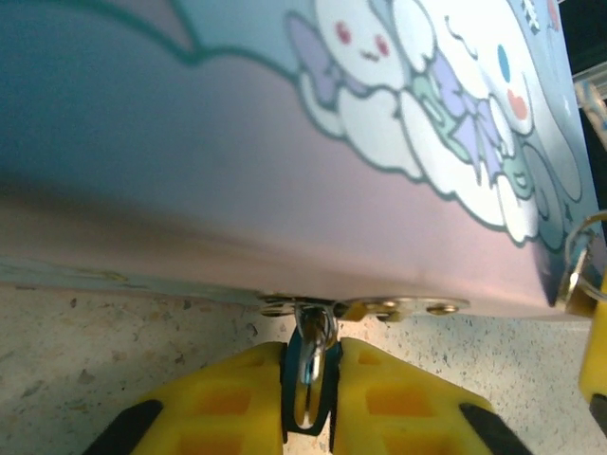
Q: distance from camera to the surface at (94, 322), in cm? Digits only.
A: 8.2
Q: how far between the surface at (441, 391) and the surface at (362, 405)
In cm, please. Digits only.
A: 1.5
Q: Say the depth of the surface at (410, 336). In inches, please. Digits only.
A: 6.3
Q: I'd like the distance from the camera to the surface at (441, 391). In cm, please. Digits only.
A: 6.6
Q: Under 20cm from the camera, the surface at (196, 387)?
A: Yes.
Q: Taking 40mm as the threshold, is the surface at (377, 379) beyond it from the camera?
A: Yes.
